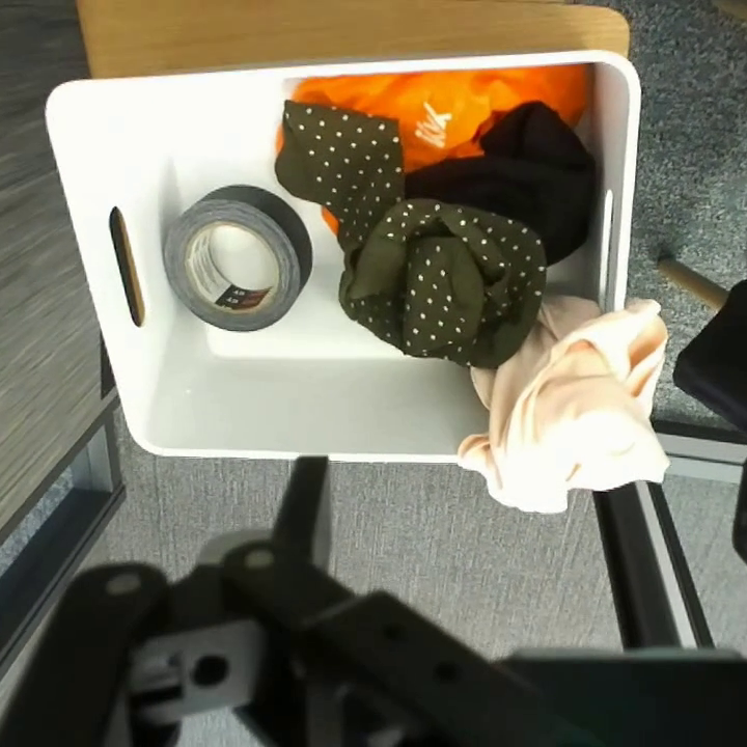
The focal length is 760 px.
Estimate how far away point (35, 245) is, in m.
0.97
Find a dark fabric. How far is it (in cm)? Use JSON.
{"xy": [530, 183], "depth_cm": 55.7}
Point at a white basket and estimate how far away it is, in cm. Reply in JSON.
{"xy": [300, 387], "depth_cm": 67.0}
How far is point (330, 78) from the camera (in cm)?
57.0
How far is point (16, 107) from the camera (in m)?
0.86
